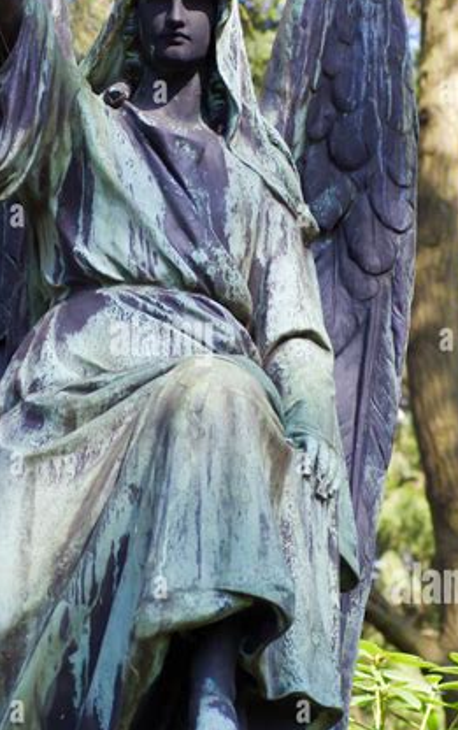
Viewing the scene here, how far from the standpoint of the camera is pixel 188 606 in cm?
477

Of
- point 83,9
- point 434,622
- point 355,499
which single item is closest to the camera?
point 355,499

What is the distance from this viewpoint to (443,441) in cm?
1174

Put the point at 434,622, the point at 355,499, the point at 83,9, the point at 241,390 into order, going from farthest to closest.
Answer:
the point at 434,622
the point at 83,9
the point at 355,499
the point at 241,390

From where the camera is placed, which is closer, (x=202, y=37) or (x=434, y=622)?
(x=202, y=37)

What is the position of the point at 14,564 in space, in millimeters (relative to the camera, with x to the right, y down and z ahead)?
(-426, 396, 5054)

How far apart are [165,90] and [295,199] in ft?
1.27

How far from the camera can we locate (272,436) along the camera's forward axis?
16.6ft

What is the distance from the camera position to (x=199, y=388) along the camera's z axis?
496 cm

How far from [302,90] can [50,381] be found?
4.11 ft

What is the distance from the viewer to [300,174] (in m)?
6.16

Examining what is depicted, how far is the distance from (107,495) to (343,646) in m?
0.87

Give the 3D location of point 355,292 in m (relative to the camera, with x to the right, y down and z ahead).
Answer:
(0.30, -0.18, 6.14)

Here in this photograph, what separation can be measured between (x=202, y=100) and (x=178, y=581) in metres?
1.39

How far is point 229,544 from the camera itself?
15.9ft

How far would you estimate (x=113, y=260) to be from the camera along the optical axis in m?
5.43

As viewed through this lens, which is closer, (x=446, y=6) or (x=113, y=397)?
(x=113, y=397)

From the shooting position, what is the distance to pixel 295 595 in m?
5.03

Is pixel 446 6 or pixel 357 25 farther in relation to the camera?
pixel 446 6

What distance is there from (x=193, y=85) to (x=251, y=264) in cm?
44

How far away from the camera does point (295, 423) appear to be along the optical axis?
5423 mm

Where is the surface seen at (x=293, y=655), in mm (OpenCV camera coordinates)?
(127, 569, 4989)

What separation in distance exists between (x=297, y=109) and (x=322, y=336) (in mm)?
756
